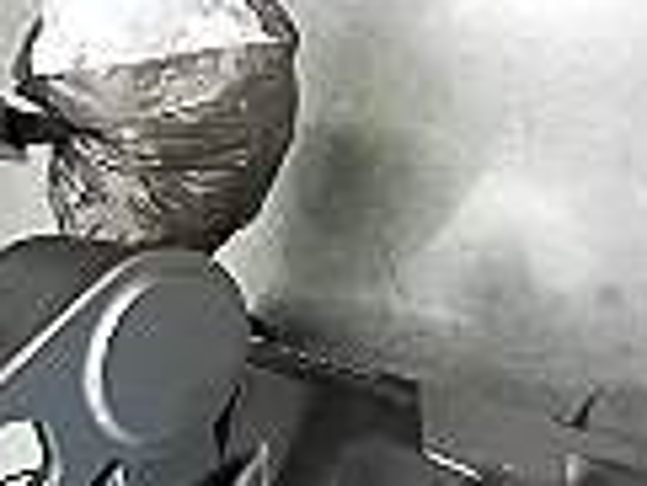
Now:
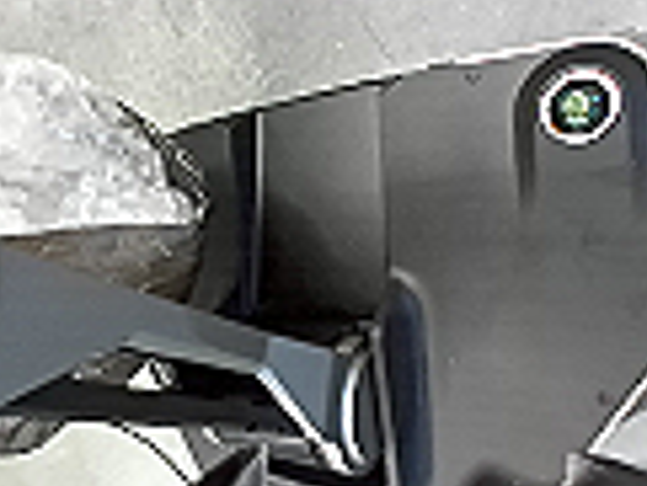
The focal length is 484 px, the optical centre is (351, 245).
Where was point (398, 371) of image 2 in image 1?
out of view
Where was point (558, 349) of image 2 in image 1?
out of view
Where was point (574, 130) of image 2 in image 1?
out of view
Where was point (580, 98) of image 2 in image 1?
out of view
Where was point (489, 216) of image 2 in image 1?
out of view
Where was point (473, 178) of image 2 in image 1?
out of view
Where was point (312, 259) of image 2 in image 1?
out of view
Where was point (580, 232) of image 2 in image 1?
out of view
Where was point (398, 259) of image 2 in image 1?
out of view
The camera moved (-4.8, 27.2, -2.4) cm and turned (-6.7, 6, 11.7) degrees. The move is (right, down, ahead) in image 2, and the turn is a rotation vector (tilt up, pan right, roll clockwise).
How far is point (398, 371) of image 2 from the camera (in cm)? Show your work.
In image 1: out of view, so can't triangulate
Estimated depth ≈ 44.2 cm
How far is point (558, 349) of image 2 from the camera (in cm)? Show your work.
In image 1: out of view, so can't triangulate
Estimated depth ≈ 39.4 cm
